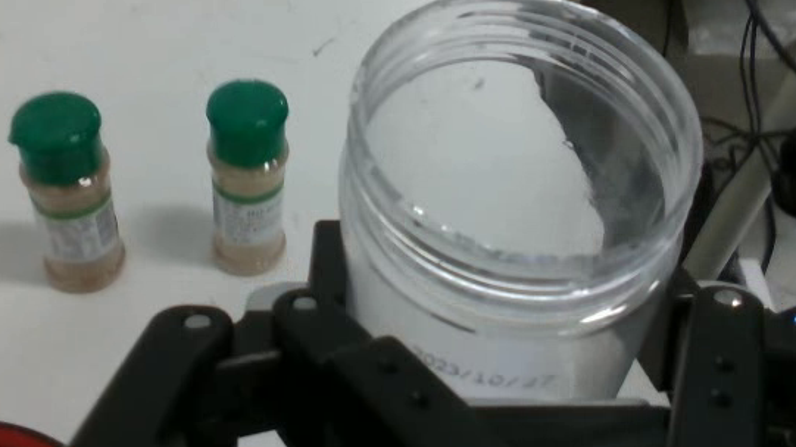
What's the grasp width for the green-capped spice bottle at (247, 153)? 3.2 centimeters
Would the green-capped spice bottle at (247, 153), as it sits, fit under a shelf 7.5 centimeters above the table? no
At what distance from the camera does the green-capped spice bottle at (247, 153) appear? 38.5 centimeters
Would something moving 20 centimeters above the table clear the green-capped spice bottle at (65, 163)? yes
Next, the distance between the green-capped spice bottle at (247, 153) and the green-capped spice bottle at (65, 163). 7.5 centimeters
